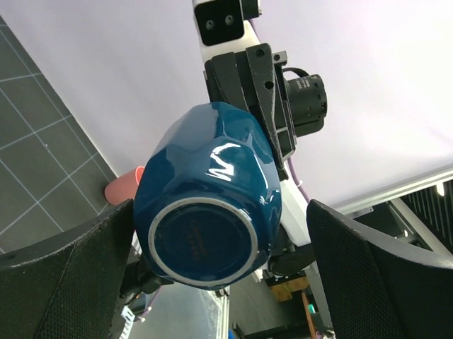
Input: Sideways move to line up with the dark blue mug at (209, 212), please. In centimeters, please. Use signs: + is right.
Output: -0.4
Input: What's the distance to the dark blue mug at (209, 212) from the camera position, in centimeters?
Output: 11.1
